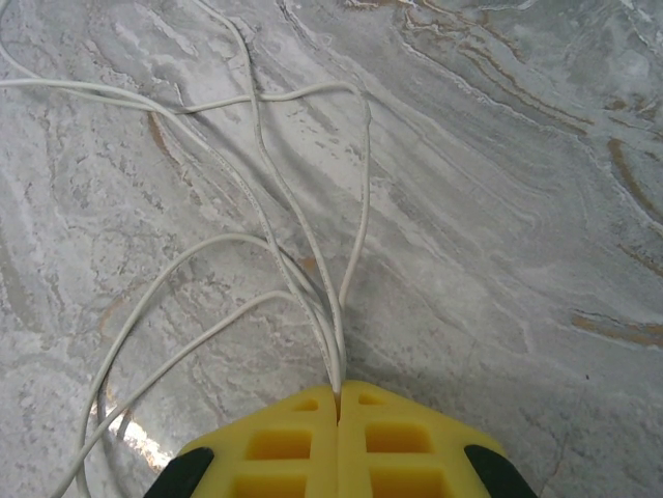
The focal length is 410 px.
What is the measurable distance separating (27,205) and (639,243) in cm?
16.9

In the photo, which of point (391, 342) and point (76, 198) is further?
point (76, 198)

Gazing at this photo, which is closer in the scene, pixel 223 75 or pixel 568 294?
pixel 568 294

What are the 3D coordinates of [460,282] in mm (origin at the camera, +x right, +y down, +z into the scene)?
(32, 8, 100)

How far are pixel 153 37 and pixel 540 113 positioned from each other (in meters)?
0.123

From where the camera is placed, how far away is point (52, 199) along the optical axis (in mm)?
120

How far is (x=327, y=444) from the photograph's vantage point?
6.5 cm

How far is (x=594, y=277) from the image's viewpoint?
9.7 cm

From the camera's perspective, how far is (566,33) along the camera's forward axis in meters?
0.117

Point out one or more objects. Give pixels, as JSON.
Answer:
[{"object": "whitish cable", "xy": [364, 175]}]

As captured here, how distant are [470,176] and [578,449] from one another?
68 millimetres

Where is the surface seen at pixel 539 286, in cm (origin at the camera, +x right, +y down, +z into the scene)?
(5.0, 0.9, 9.8)

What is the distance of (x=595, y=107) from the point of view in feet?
0.358

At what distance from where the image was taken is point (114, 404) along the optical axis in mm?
101

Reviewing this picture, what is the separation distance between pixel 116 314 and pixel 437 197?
9.1 centimetres

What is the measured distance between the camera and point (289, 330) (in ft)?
0.333

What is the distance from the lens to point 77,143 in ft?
0.409

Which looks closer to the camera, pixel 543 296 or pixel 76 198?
pixel 543 296
